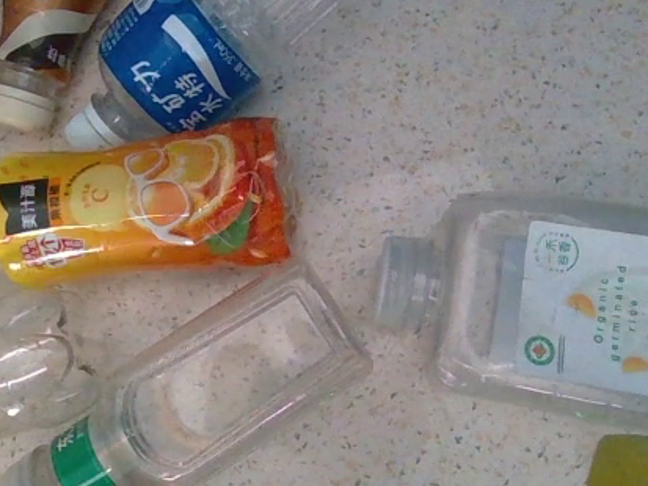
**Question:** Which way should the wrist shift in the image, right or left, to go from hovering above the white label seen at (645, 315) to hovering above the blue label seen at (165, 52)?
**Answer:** Left

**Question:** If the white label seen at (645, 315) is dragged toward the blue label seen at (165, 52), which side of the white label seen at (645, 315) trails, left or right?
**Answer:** Right

